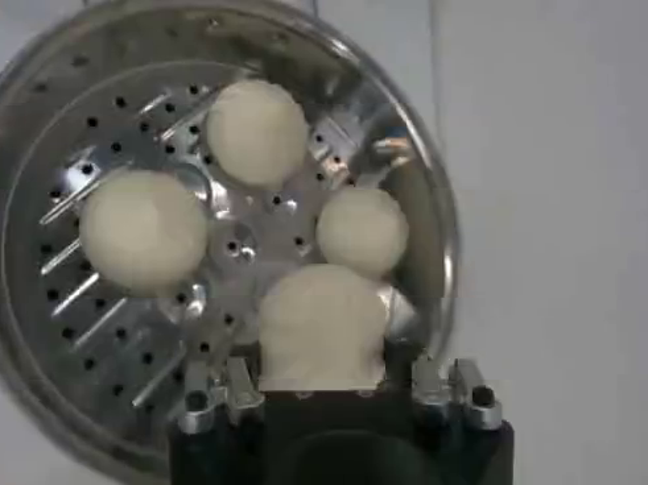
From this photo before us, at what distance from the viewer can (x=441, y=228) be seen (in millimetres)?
315

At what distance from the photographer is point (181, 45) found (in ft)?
0.965

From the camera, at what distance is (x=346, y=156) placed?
358mm

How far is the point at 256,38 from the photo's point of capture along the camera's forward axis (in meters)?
0.302

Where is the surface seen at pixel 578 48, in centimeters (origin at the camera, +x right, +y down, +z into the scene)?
(29.6, -22.6, 51.3)

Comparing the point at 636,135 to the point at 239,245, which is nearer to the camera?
the point at 239,245

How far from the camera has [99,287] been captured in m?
0.263

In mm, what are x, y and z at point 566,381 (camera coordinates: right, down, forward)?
(243, 139, 437)

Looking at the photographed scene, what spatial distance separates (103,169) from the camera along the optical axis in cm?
27.9

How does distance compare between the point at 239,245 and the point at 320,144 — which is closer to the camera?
the point at 239,245

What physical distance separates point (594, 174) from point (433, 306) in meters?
0.307

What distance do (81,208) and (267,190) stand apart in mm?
129

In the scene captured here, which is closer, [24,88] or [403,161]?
[24,88]

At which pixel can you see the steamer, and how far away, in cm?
(24, 343), 23.5 cm

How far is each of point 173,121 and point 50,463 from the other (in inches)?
11.97

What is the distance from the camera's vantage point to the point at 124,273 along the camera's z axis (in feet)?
0.791

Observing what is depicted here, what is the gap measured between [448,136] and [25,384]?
57.6 cm

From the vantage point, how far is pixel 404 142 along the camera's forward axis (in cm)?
32.3
